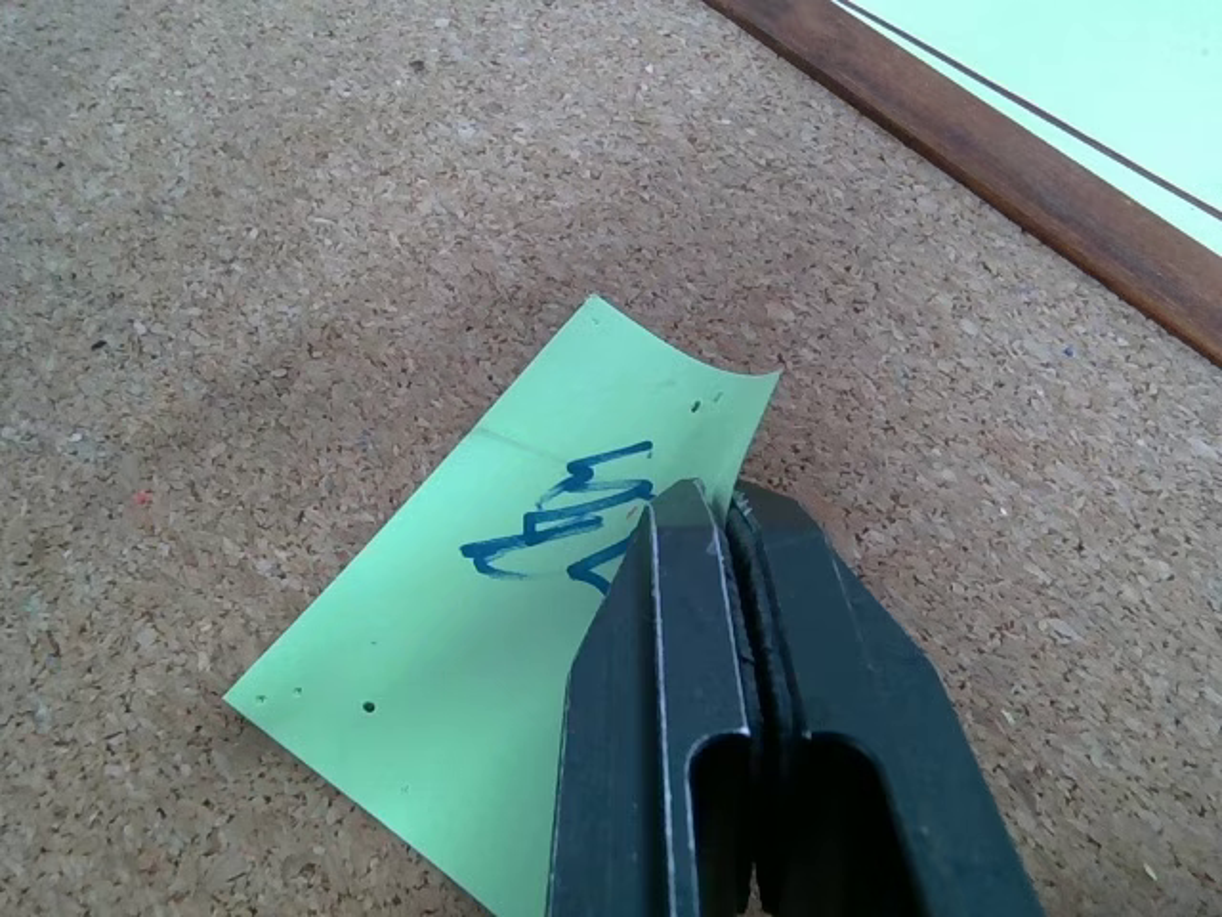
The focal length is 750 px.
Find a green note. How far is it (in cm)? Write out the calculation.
Pixel: (518, 631)
Endpoints: (377, 818), (608, 306)
Size in the image = sqrt((608 - 377)^2 + (818 - 306)^2) = 562 px
Real size: about 8.0 cm
Distance = focal length * real size / size in the image = 750 * 8.0 / 562 = 10.7 cm
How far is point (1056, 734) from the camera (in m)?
0.095
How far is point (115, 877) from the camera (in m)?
0.086
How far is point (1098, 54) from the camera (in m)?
0.156
